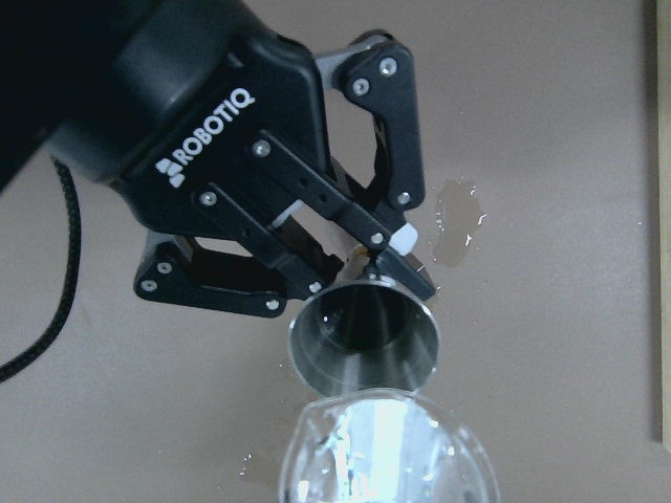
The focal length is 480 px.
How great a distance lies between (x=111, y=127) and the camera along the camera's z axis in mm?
144

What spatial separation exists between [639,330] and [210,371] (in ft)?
1.053

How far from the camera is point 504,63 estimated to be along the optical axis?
314 mm

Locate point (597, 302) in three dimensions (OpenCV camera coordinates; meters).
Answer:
(0.186, 0.037, 0.346)

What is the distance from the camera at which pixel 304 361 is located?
0.169 metres

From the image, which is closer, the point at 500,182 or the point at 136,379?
the point at 500,182

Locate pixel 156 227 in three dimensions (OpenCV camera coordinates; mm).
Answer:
(-67, -8, 180)

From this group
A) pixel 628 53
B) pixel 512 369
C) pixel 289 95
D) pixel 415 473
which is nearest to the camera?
pixel 415 473

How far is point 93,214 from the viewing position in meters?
0.358

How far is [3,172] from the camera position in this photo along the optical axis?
0.118 metres

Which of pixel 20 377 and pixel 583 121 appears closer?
pixel 583 121

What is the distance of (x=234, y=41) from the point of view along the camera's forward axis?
0.491ft

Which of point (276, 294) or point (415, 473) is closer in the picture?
point (415, 473)

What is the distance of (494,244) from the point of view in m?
0.342

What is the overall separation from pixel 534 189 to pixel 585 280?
0.076 metres

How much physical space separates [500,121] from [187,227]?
9.06 inches

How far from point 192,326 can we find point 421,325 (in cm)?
24.8

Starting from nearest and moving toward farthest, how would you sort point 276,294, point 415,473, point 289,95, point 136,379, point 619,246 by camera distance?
1. point 415,473
2. point 289,95
3. point 276,294
4. point 619,246
5. point 136,379

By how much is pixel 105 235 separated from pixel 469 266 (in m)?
0.268

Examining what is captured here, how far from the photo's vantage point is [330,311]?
188mm

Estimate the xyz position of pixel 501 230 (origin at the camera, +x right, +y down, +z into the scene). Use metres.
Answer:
(0.115, -0.014, 0.339)

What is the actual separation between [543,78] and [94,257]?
0.342 metres

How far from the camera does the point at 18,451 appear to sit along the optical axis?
41.1cm
